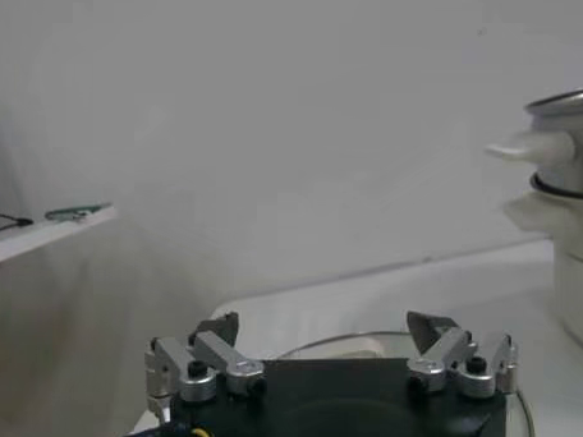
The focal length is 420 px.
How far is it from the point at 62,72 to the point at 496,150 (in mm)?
681

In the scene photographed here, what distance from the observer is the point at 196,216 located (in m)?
0.723

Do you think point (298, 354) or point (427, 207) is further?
point (427, 207)

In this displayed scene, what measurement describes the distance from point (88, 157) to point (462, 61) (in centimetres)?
62.5

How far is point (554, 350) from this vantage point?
379 mm

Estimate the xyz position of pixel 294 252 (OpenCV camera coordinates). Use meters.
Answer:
(0.006, 0.057, 0.711)

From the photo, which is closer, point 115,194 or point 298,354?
point 298,354

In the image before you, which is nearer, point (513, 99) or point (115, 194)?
point (513, 99)

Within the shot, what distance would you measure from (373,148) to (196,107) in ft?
0.962

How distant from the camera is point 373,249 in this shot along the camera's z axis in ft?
2.271

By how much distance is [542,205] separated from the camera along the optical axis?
351 mm

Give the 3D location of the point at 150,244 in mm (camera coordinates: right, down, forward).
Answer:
(-249, 46, 745)

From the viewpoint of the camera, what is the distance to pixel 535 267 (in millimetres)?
558

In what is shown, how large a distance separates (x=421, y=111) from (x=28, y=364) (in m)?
0.870

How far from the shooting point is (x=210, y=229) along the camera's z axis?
72.4 cm

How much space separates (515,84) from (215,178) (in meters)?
0.486

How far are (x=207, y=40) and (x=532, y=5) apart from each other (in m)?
0.479

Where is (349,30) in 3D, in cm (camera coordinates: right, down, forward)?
(8.7, -28.2, 62.7)

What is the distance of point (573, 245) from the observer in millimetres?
342

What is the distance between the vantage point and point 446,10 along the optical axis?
0.601m

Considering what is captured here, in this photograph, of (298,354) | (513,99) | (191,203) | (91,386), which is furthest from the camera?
(91,386)

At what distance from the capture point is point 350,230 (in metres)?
0.691

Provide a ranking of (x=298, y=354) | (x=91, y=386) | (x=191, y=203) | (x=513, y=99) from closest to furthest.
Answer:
(x=298, y=354) < (x=513, y=99) < (x=191, y=203) < (x=91, y=386)
